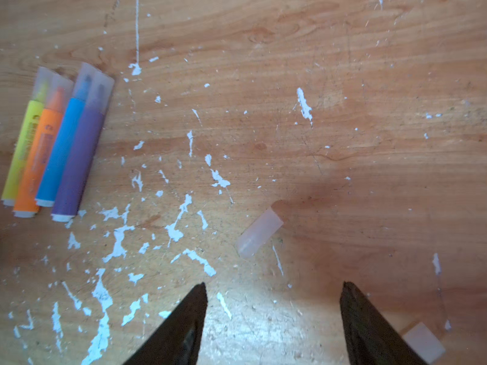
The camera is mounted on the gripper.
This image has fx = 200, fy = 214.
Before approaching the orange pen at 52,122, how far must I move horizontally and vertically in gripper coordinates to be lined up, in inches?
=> Left 8.5 in / up 1.6 in
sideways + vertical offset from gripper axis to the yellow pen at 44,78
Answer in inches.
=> Left 9.3 in / up 3.1 in
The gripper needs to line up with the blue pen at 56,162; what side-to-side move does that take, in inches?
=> Left 7.9 in
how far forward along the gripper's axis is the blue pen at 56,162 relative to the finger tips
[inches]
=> 4.5 in
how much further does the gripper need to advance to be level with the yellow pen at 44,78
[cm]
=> 17.5 cm
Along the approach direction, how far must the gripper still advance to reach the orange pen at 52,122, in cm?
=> 14.4 cm
